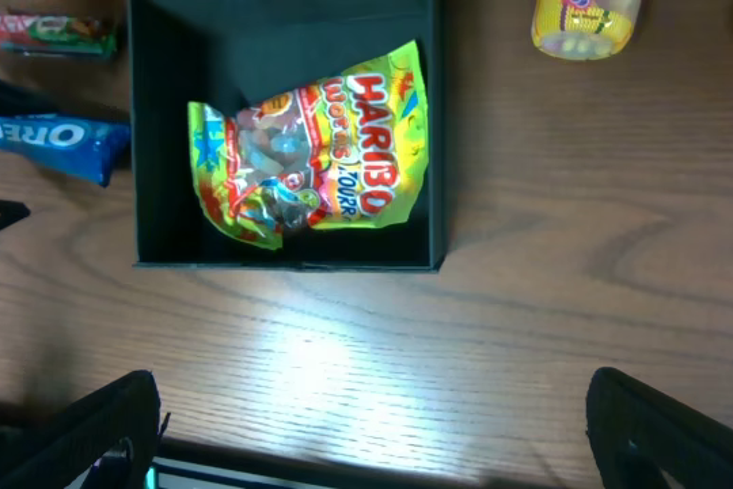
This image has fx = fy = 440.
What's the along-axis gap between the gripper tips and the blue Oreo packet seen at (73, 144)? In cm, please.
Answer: 27.3 cm
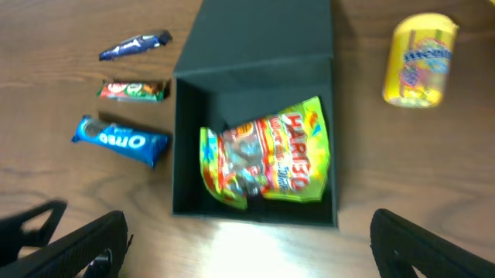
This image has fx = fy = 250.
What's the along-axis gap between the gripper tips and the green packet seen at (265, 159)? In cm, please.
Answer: 21.6 cm
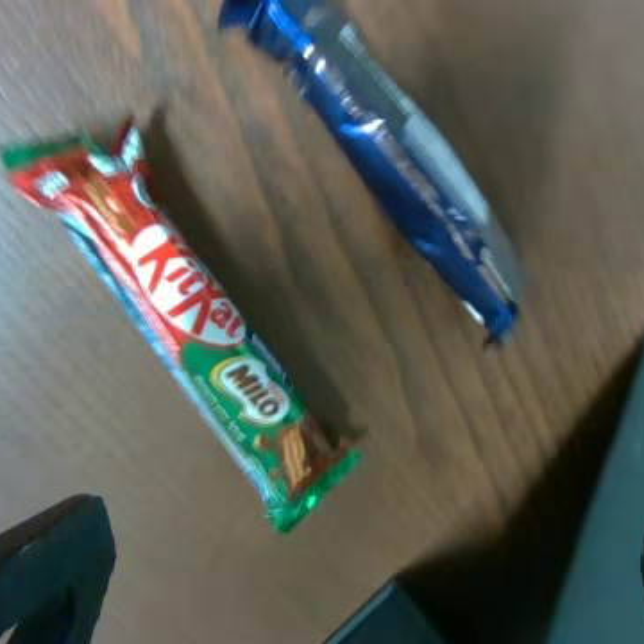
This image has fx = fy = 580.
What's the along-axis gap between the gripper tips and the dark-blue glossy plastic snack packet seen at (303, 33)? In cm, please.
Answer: 10.0 cm
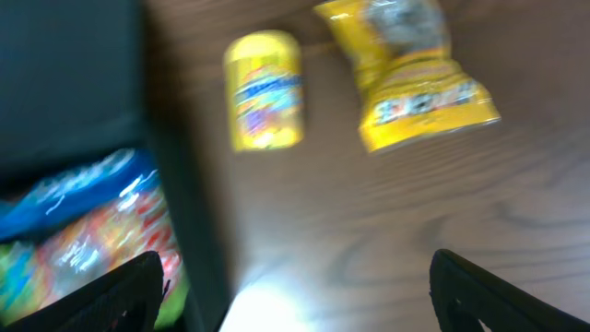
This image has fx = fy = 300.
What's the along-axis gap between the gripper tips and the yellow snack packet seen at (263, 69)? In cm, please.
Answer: 17.7 cm
